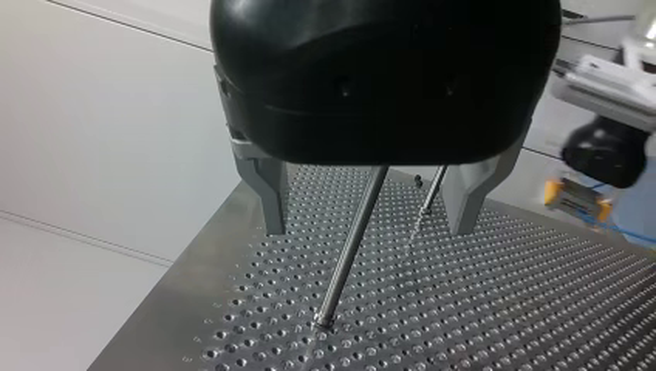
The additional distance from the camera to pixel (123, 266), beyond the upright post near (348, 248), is 42.6 in.
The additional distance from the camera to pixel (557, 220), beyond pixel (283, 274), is 16.4 in.
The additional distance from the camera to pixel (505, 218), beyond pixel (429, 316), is 12.7 in.
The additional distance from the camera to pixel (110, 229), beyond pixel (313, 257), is 38.8 in.
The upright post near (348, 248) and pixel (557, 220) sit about 24.7 in from each other.
